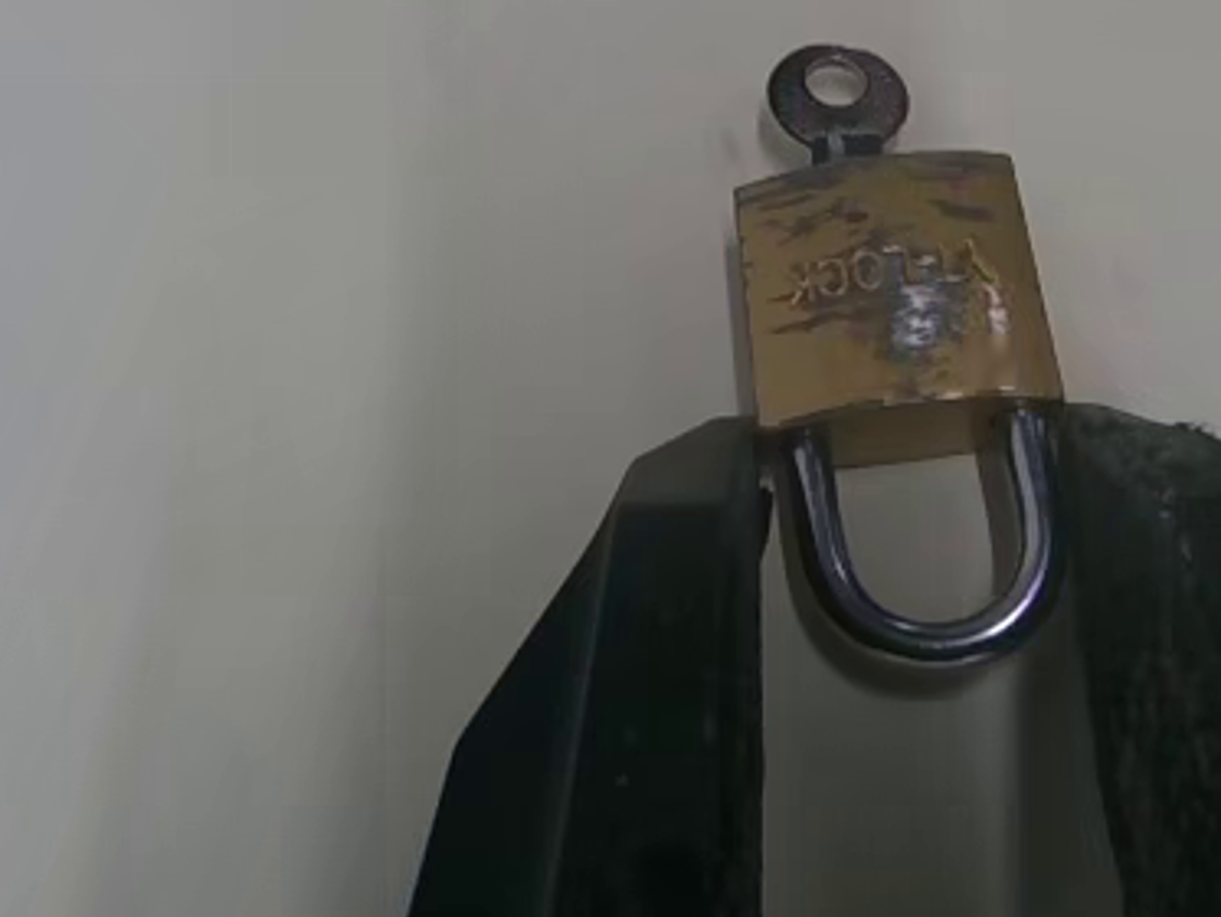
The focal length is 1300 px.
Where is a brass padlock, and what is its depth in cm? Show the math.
Position in the image: (888, 270)
Edges: (754, 371), (1050, 331)
Size in the image = sqrt((1050 - 754)^2 + (371 - 331)^2) = 299 px
True size ≈ 2.2 cm
Depth = focal length * true size / size in the image = 1300 * 2.2 / 299 = 9.6 cm
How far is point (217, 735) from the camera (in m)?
0.094
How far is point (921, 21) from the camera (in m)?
0.123
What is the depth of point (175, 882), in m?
0.090
